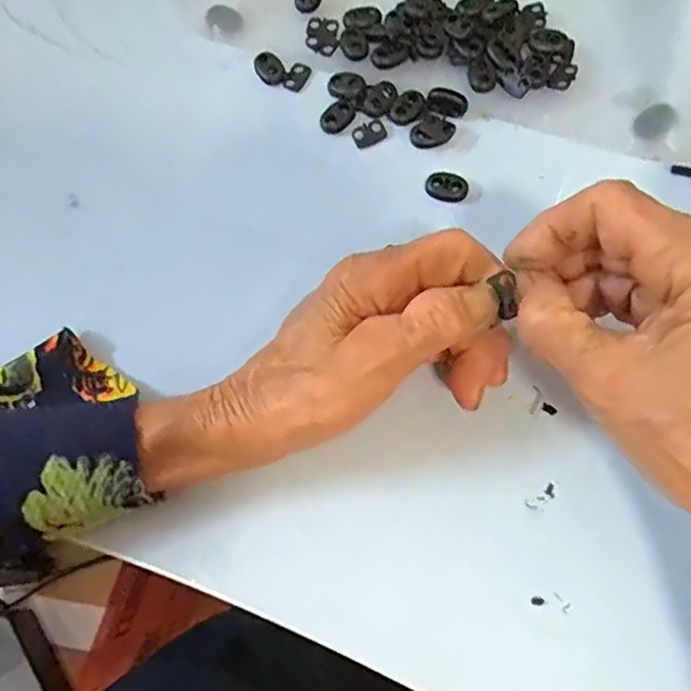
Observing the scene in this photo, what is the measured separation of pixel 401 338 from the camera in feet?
0.755

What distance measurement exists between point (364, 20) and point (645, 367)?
262 millimetres

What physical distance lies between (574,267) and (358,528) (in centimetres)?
14.6

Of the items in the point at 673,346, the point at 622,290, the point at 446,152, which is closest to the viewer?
the point at 673,346

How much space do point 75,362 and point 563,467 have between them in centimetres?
23.9

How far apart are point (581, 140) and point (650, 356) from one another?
0.175 metres

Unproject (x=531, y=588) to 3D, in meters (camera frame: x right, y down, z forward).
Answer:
(0.079, 0.103, 0.264)

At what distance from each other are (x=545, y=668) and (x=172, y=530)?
0.170 m

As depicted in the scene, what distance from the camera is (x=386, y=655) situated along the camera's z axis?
0.264 m

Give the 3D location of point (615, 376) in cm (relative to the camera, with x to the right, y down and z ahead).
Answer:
(8.4, 1.0, 19.4)

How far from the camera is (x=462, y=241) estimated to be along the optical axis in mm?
245

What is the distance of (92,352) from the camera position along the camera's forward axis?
1.054 ft

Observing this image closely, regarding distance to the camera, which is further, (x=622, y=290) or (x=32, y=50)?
(x=32, y=50)

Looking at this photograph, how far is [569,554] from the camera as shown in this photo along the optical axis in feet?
0.871

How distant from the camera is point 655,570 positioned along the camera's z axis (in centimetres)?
25.6

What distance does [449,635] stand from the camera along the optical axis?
26.3cm

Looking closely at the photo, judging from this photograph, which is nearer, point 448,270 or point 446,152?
point 448,270

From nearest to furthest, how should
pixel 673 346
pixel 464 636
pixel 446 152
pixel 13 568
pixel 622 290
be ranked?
pixel 673 346 < pixel 622 290 < pixel 464 636 < pixel 446 152 < pixel 13 568

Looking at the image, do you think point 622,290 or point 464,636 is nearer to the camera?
point 622,290

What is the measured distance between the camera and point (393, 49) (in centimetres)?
34.2

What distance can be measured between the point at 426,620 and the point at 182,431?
0.429 feet

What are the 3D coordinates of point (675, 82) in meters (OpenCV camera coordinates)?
(0.171, -0.136, 0.324)

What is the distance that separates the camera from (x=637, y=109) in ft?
1.062
